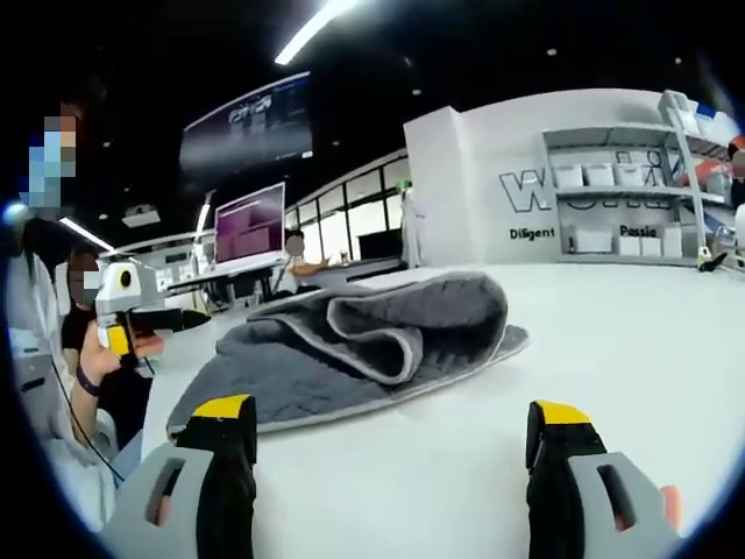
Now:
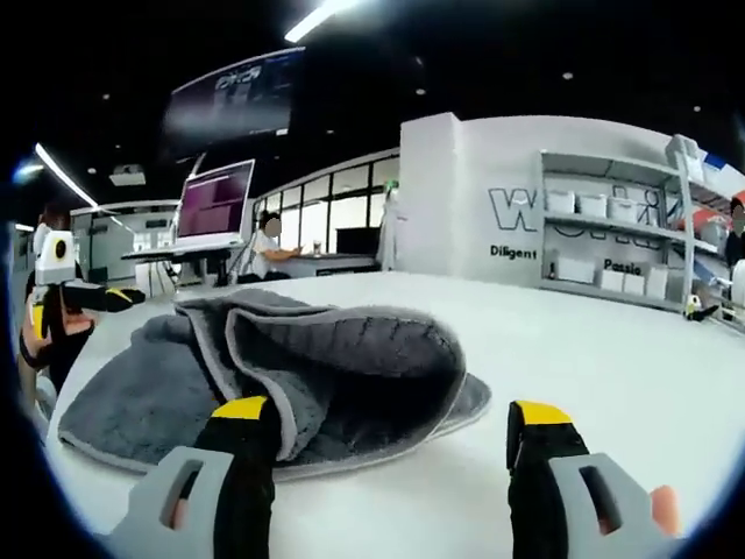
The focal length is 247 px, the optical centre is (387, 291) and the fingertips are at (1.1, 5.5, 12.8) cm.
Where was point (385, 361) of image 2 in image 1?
[457, 312]
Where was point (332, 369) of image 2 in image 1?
[420, 326]
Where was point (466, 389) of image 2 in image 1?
[509, 333]
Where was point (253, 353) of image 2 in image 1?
[356, 328]
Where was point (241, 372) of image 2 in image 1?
[354, 340]
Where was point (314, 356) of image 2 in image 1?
[408, 319]
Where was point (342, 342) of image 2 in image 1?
[428, 303]
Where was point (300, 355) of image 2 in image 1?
[396, 320]
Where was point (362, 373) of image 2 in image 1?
[441, 324]
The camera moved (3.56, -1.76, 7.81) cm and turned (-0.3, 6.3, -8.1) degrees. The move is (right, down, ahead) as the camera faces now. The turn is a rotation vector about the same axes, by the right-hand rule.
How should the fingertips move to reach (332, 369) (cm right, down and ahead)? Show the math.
In image 1: (420, 326)
Lens distortion: small
Without the rotation = (420, 326) rotated by (0.3, -6.3, 8.1) degrees = (388, 327)
Shift in x = 388 - 332 = 56 px
Pixels from centre = 388 - 387 = 1 px
Depth = (focal length · move right - pixels from centre · move ahead) / shift = (247 · 3.56 - 1 · 7.81) / 56 = (879.32 - 7.81) / 56 = 871.51 / 56 = 15.6 cm
Right of the camera ≈ -3.6 cm
Down from the camera ≈ 5.2 cm
Offset = (right, down, depth) - fingertips = (-3.6, 5.2, 15.6) - (1.1, 5.5, 12.8) = (-4.7, -0.3, 2.8) cm
Between the fingers? no
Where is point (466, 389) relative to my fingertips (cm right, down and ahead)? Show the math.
In image 1: (509, 333)
Lens distortion: small
Without the rotation = (509, 333) rotated by (0.3, -6.3, 8.1) degrees = (470, 344)
Shift in y = 344 - 389 = -45 px
Pixels from centre = 344 - 291 = 53 px
Depth = (focal length · move down - pixels from centre · move ahead) / shift = (247 · (-1.76) - 53 · 7.81) / (-45) = (-434.72 - 413.93) / (-45) = -848.65 / (-45) = 18.9 cm
Right of the camera ≈ 6.7 cm
Down from the camera ≈ 8.3 cm
Offset = (right, down, depth) - fingertips = (6.7, 8.3, 18.9) - (1.1, 5.5, 12.8) = (5.6, 2.8, 6.1) cm
Between the fingers? no
